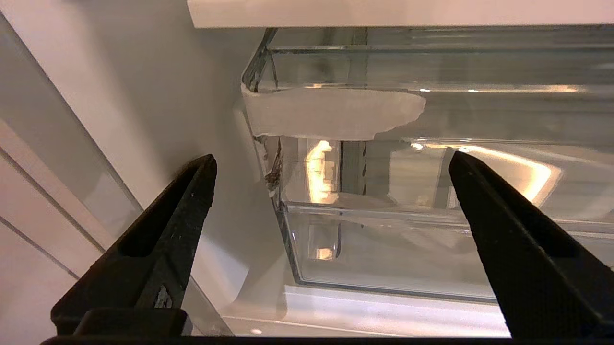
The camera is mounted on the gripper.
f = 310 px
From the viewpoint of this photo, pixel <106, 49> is 9.6 centimetres away.
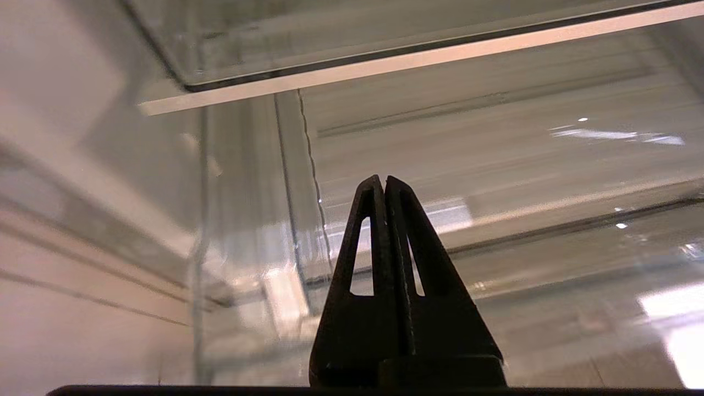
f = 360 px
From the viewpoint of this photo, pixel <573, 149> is 30.8 centimetres away.
